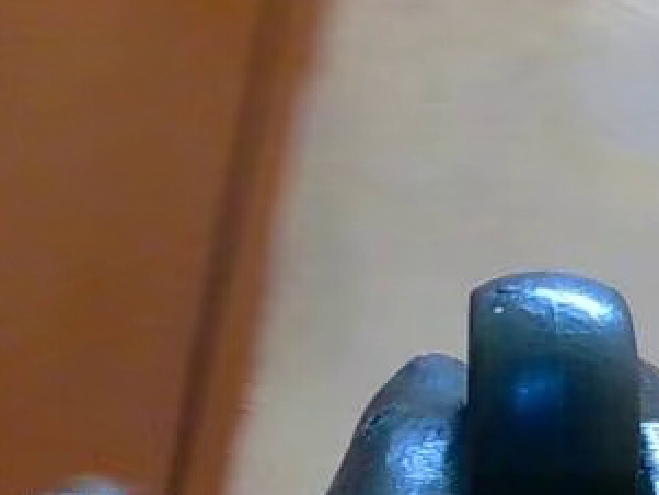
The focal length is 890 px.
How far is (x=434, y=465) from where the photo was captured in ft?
0.224

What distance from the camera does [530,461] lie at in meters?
0.065

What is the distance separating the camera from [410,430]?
0.240ft

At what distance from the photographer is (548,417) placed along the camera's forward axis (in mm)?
65

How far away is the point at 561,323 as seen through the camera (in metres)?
0.069

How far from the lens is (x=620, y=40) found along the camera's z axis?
1.692 ft

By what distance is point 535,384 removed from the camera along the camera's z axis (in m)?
0.066

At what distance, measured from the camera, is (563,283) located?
74mm
